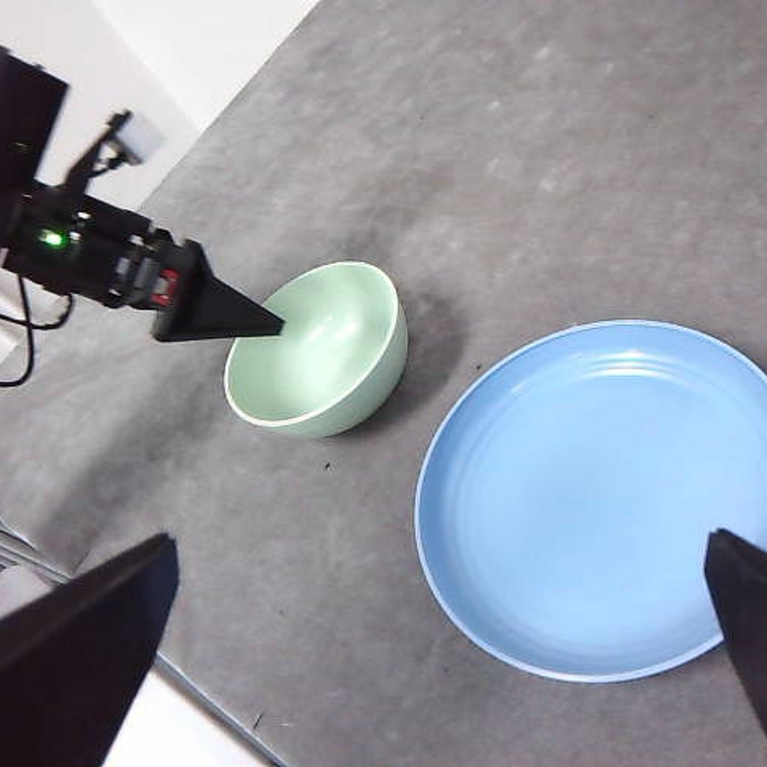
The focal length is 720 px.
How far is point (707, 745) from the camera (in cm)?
30.4
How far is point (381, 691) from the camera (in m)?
0.379
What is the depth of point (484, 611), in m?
0.365
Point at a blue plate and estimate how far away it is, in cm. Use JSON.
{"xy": [611, 499], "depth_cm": 37.9}
